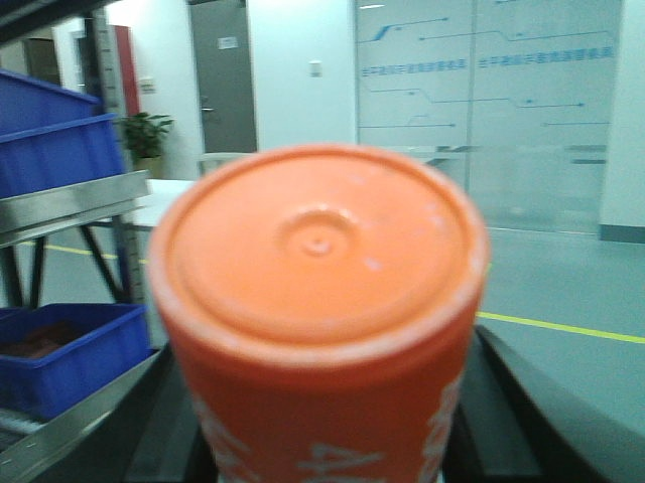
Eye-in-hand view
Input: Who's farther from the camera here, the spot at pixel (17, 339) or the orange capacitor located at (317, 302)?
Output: the spot at pixel (17, 339)
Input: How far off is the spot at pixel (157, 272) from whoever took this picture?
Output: 7.3 cm
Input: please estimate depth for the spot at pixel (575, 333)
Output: 243.8 cm
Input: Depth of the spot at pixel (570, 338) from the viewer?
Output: 238.0 cm
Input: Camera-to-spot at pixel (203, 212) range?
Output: 8.0 cm
